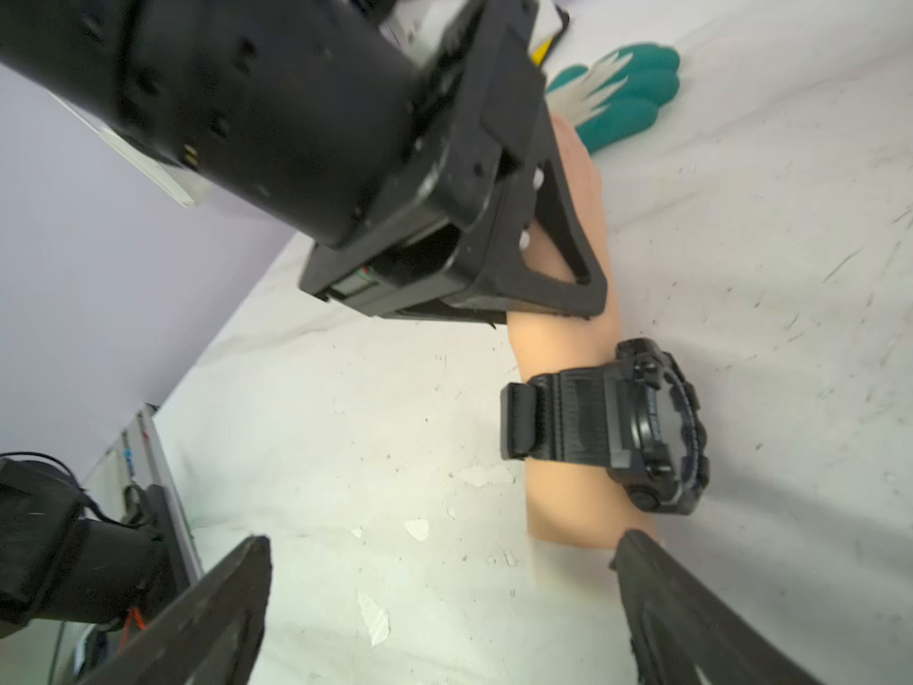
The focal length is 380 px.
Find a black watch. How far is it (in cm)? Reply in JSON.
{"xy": [614, 415], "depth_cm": 12.4}
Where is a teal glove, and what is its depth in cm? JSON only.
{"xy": [611, 98], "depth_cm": 29.4}
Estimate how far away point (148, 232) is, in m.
0.533
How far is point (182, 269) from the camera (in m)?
0.568
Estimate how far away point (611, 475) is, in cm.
12.6
